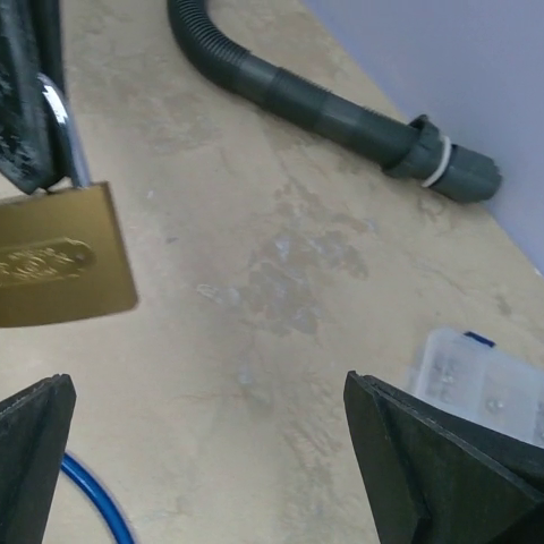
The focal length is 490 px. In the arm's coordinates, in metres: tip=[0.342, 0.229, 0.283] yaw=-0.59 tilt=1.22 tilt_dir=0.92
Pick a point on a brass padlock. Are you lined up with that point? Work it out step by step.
Brass padlock: pixel (39, 244)
Where the gripper would land if it went straight down: (148, 480)
Offset right in the picture ≈ -0.059 m
Offset up in the picture ≈ 0.060 m
Picture right, in the arm's axes = (cos(yaw), sin(yaw)) = (cos(-0.59), sin(-0.59)) = (0.831, -0.556)
Picture up, in the arm's axes = (-sin(yaw), cos(yaw)) = (0.556, 0.831)
Move = offset right × picture right + offset up × picture up = -0.059 × (0.831, -0.556) + 0.060 × (0.556, 0.831) = (-0.016, 0.083) m
Target = tip + move = (0.342, 0.229) + (-0.016, 0.083) = (0.326, 0.312) m
Distance to move = √((-0.016)² + 0.083²) = 0.085 m
Lined up (within 0.02 m)? 0.085 ≥ 0.02, so no
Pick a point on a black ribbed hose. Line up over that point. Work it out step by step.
Black ribbed hose: pixel (402, 146)
Where the gripper would land if it went straight down: (148, 480)
Offset right in the picture ≈ 0.239 m
Offset up in the picture ≈ 0.315 m
Picture right, in the arm's axes = (cos(yaw), sin(yaw)) = (cos(-0.59), sin(-0.59)) = (0.831, -0.556)
Picture up, in the arm's axes = (-sin(yaw), cos(yaw)) = (0.556, 0.831)
Move = offset right × picture right + offset up × picture up = 0.239 × (0.831, -0.556) + 0.315 × (0.556, 0.831) = (0.374, 0.129) m
Target = tip + move = (0.342, 0.229) + (0.374, 0.129) = (0.716, 0.358) m
Distance to move = √(0.374² + 0.129²) = 0.396 m
Lined up already (within 0.02 m)? 0.396 ≥ 0.02, so no
